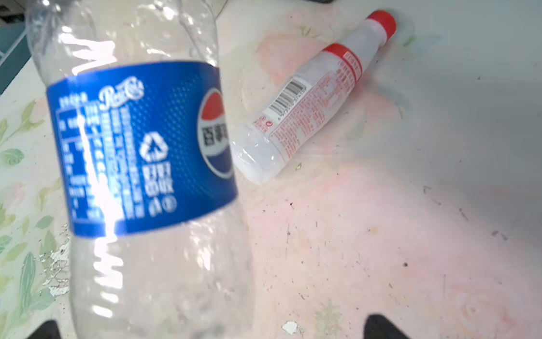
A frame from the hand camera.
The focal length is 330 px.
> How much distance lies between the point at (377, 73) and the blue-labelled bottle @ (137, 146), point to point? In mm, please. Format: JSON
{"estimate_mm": 321}
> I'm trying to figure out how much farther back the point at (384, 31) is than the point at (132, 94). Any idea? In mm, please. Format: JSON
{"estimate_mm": 261}
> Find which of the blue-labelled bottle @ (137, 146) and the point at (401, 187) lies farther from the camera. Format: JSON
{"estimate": "point at (401, 187)"}
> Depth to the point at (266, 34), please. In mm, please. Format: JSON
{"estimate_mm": 402}
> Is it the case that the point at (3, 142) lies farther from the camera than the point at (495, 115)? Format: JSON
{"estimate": true}
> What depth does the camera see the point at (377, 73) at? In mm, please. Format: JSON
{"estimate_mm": 356}
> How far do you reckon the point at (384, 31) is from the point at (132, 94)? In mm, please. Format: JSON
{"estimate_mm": 316}
